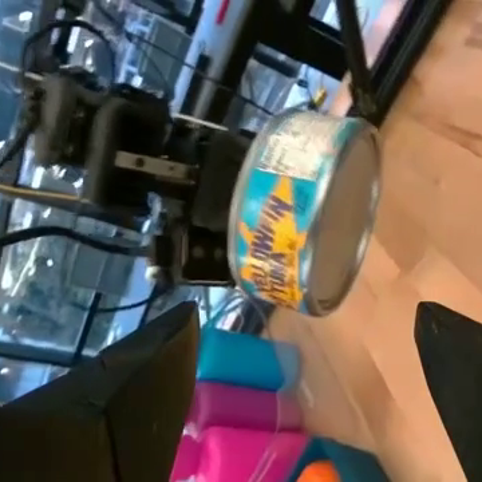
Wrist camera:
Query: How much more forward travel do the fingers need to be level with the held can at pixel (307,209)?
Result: Around 4.4 cm to go.
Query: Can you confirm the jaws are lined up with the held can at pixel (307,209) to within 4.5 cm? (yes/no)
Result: Yes.
